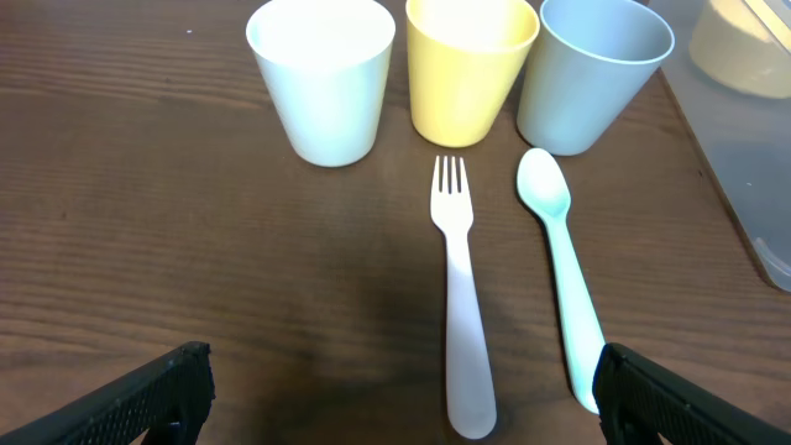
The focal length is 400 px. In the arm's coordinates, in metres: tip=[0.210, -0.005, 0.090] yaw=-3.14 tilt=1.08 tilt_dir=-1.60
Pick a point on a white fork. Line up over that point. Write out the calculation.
White fork: pixel (467, 372)
Going straight down, the gripper lands at: (381, 433)
Offset right in the picture ≈ 0.040 m
Offset up in the picture ≈ 0.026 m
Picture right, in the arm's axes = (cos(yaw), sin(yaw)) = (cos(-3.14), sin(-3.14)) = (-1.000, -0.002)
Picture up, in the arm's axes = (-sin(yaw), cos(yaw)) = (0.002, -1.000)
Move = offset right × picture right + offset up × picture up = 0.040 × (-1.000, -0.002) + 0.026 × (0.002, -1.000) = (-0.040, -0.026) m
New position = tip + move = (0.210, -0.005) + (-0.040, -0.026) = (0.170, -0.031) m
Length of the move = √((-0.040)² + (-0.026)²) = 0.048 m
Already lined up (within 0.02 m)? 0.048 ≥ 0.02, so no
